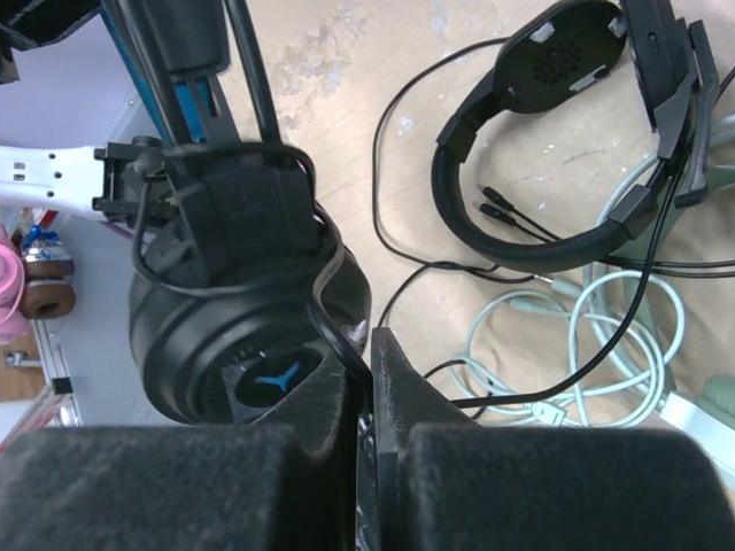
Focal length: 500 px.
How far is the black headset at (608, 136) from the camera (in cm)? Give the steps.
Actual span ≈ 17.0 cm
Endpoints: (439, 136), (706, 136)
Span in pixels = 706 - 439 = 267 px
Distance = focal length × actual span / span in pixels = 500 × 17.0 / 267 = 31.8 cm
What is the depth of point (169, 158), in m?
0.170
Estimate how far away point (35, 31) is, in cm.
21.3
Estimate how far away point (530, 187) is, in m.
0.385
